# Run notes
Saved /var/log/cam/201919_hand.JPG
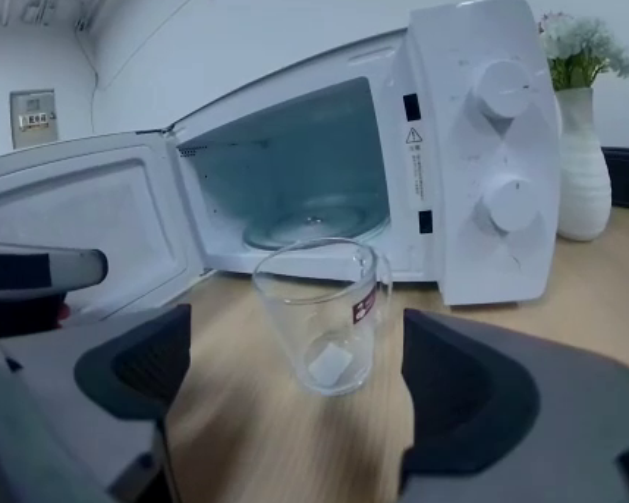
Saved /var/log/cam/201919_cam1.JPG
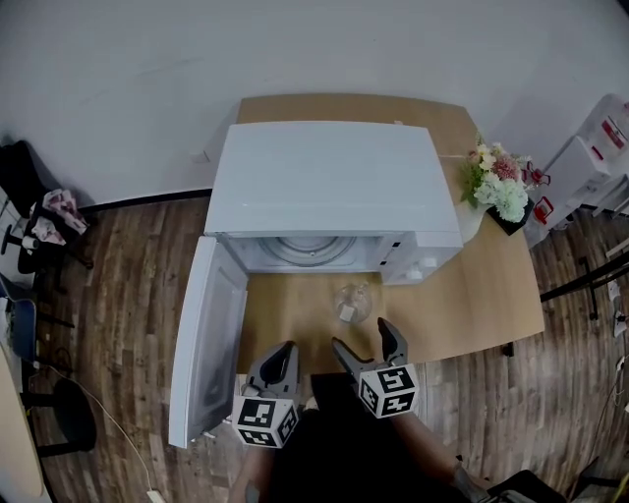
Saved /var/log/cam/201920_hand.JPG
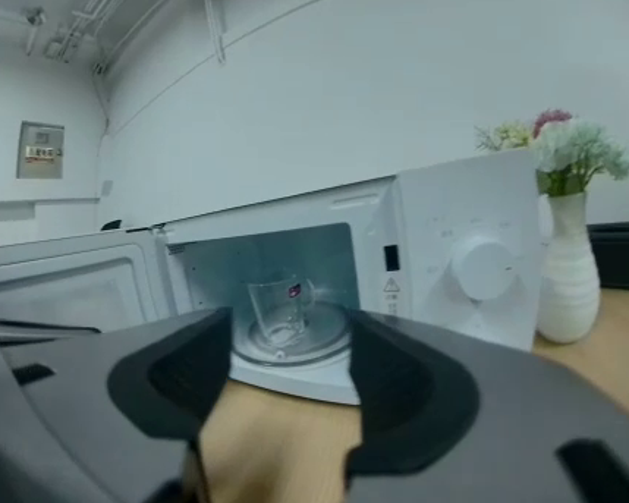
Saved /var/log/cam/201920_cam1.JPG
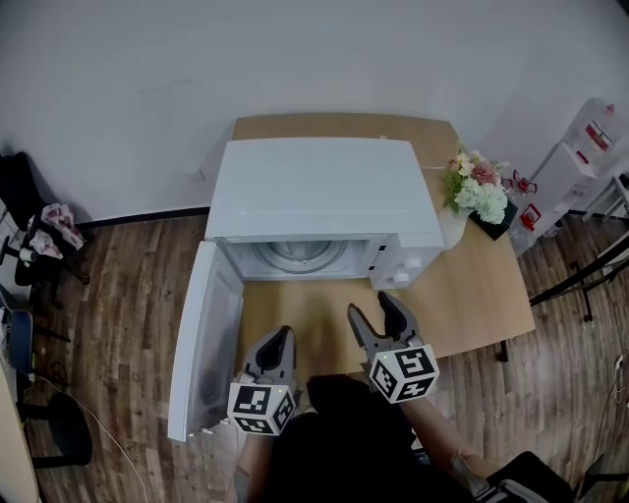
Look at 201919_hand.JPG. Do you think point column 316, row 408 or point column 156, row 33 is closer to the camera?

Of point column 316, row 408 and point column 156, row 33, the camera is closer to point column 316, row 408.

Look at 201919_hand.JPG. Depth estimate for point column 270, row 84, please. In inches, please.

Seen from the camera, point column 270, row 84 lies at a depth of 7.1 in.

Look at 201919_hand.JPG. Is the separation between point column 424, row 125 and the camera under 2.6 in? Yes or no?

no

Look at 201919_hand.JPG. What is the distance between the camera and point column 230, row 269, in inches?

The camera sees point column 230, row 269 at a depth of 13.0 in.

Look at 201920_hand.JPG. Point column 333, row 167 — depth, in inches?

Point column 333, row 167 sits 37.9 in from the camera.

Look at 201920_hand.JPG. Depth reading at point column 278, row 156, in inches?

The depth of point column 278, row 156 is 40.6 in.

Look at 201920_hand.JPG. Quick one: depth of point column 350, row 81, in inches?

The photo places point column 350, row 81 at a depth of 33.0 in.

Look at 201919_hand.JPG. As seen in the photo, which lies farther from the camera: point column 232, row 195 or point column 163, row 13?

Given point column 232, row 195 and point column 163, row 13, the farther one from the lens is point column 163, row 13.

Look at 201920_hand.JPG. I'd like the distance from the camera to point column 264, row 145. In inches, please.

By my estimate, point column 264, row 145 is 41.1 in from the camera.

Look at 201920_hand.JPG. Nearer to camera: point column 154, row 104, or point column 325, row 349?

Of point column 154, row 104 and point column 325, row 349, the lower depth value goes to point column 325, row 349.

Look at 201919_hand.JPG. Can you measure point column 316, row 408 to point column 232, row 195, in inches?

Between point column 316, row 408 and point column 232, row 195, the distance is 14.7 in.

